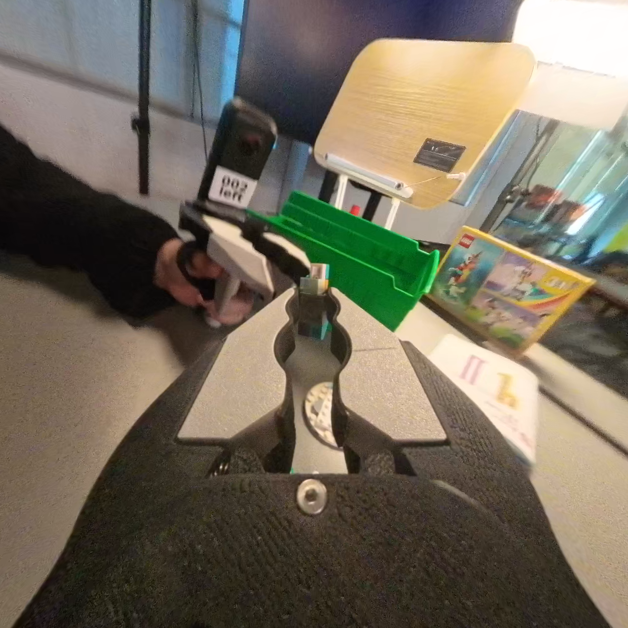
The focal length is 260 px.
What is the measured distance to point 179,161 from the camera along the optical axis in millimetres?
2316

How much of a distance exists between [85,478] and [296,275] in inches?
6.75

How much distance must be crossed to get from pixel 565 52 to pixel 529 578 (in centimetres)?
71.0

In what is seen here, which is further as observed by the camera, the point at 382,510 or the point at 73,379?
the point at 73,379

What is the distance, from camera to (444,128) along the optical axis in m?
0.419

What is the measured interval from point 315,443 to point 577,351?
11.142ft

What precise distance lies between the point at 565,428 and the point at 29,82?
3.029 metres

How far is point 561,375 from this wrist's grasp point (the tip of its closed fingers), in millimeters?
478

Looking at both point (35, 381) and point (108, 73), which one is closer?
point (35, 381)

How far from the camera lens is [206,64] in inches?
82.00

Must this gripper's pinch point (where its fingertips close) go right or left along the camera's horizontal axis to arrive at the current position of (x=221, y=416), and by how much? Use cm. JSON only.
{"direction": "left", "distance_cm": 2.4}

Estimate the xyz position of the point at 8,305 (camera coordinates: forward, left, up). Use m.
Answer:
(0.226, 0.261, 0.007)

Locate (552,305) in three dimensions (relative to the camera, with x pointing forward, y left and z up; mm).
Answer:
(377, -341, 11)

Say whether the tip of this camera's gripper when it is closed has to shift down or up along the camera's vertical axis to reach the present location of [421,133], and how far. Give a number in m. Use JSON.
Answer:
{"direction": "up", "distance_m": 0.287}

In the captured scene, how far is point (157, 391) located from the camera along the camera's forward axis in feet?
0.664

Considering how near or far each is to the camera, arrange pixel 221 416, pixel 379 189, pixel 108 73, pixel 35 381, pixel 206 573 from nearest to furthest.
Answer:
1. pixel 206 573
2. pixel 221 416
3. pixel 35 381
4. pixel 379 189
5. pixel 108 73

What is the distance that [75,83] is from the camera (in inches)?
71.04

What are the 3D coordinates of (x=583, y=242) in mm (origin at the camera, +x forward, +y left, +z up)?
(4712, -4823, 1284)

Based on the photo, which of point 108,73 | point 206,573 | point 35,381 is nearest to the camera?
point 206,573

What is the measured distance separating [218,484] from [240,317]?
21.9cm

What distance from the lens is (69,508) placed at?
0.137m

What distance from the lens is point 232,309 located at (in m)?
0.244

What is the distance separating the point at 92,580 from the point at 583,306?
5.484 metres

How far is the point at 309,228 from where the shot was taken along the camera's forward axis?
494mm

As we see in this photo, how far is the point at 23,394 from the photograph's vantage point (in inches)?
6.84

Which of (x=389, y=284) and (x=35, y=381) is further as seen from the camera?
(x=389, y=284)

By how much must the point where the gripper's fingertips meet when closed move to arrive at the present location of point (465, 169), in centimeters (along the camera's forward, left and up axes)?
(24.4, -22.8, 20.4)
